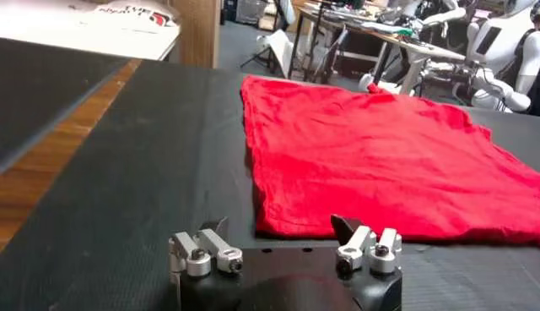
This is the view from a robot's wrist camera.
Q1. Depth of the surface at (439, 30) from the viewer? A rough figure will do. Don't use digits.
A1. Nine feet.

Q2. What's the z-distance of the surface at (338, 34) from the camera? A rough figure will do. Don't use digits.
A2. Seven feet.

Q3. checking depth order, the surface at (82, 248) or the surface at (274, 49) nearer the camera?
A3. The surface at (82, 248).

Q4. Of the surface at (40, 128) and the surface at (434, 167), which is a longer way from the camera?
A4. The surface at (434, 167).

